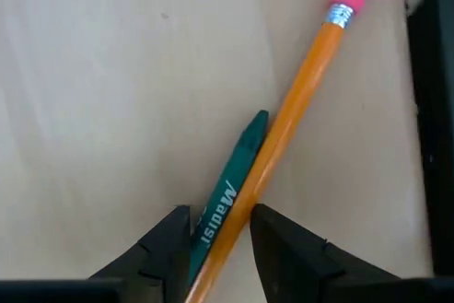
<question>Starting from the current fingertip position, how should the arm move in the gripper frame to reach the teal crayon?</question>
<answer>Right by 7 millimeters, up by 21 millimeters, forward by 4 millimeters</answer>
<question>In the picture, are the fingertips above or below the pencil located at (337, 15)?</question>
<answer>Below</answer>
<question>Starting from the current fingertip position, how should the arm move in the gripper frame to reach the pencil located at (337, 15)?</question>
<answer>Right by 38 millimeters, up by 70 millimeters, forward by 13 millimeters</answer>
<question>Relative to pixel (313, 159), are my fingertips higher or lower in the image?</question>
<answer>Lower</answer>
